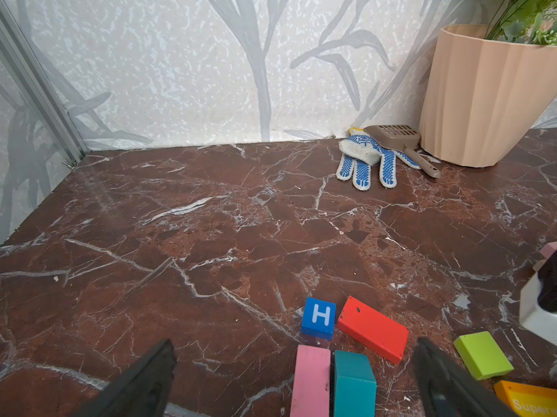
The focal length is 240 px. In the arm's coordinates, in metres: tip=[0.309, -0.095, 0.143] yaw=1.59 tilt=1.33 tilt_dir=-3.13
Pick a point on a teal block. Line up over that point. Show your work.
Teal block: pixel (354, 378)
Going straight down, the gripper lands: below the image
Offset right in the image ≈ 0.050 m
Offset up in the image ≈ 0.025 m
Image right, in the arm's axes = (cos(yaw), sin(yaw)) = (cos(1.59), sin(1.59)) = (-0.019, 1.000)
Image up, in the arm's axes = (-sin(yaw), cos(yaw)) = (-1.000, -0.019)
Move = offset right × image right + offset up × image up = 0.050 × (-0.019, 1.000) + 0.025 × (-1.000, -0.019) = (-0.026, 0.050) m
Target = tip + move = (0.309, -0.095) + (-0.026, 0.050) = (0.283, -0.045) m
Distance to move = √((-0.026)² + 0.050²) = 0.056 m
Lined up before moving (within 0.02 m)? 0.056 ≥ 0.02, so no
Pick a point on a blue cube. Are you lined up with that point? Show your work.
Blue cube: pixel (319, 311)
Going straight down, the gripper lands: below the image
Offset right in the image ≈ 0.031 m
Offset up in the image ≈ 0.083 m
Image right, in the arm's axes = (cos(yaw), sin(yaw)) = (cos(1.59), sin(1.59)) = (-0.019, 1.000)
Image up, in the arm's axes = (-sin(yaw), cos(yaw)) = (-1.000, -0.019)
Move = offset right × image right + offset up × image up = 0.031 × (-0.019, 1.000) + 0.083 × (-1.000, -0.019) = (-0.084, 0.029) m
Target = tip + move = (0.309, -0.095) + (-0.084, 0.029) = (0.225, -0.066) m
Distance to move = √((-0.084)² + 0.029²) = 0.089 m
Lined up (within 0.02 m)? 0.089 ≥ 0.02, so no
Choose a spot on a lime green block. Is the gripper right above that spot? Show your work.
Lime green block: pixel (486, 362)
Going straight down, the gripper lands: below the image
Offset right in the image ≈ 0.169 m
Offset up in the image ≈ 0.040 m
Image right, in the arm's axes = (cos(yaw), sin(yaw)) = (cos(1.59), sin(1.59)) = (-0.019, 1.000)
Image up, in the arm's axes = (-sin(yaw), cos(yaw)) = (-1.000, -0.019)
Move = offset right × image right + offset up × image up = 0.169 × (-0.019, 1.000) + 0.040 × (-1.000, -0.019) = (-0.043, 0.168) m
Target = tip + move = (0.309, -0.095) + (-0.043, 0.168) = (0.266, 0.073) m
Distance to move = √((-0.043)² + 0.168²) = 0.173 m
Lined up (within 0.02 m)? 0.173 ≥ 0.02, so no
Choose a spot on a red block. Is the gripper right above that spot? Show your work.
Red block: pixel (374, 329)
Going straight down, the gripper lands: below the image
Offset right in the image ≈ 0.079 m
Offset up in the image ≈ 0.066 m
Image right, in the arm's axes = (cos(yaw), sin(yaw)) = (cos(1.59), sin(1.59)) = (-0.019, 1.000)
Image up, in the arm's axes = (-sin(yaw), cos(yaw)) = (-1.000, -0.019)
Move = offset right × image right + offset up × image up = 0.079 × (-0.019, 1.000) + 0.066 × (-1.000, -0.019) = (-0.068, 0.078) m
Target = tip + move = (0.309, -0.095) + (-0.068, 0.078) = (0.241, -0.017) m
Distance to move = √((-0.068)² + 0.078²) = 0.103 m
Lined up (within 0.02 m)? 0.103 ≥ 0.02, so no
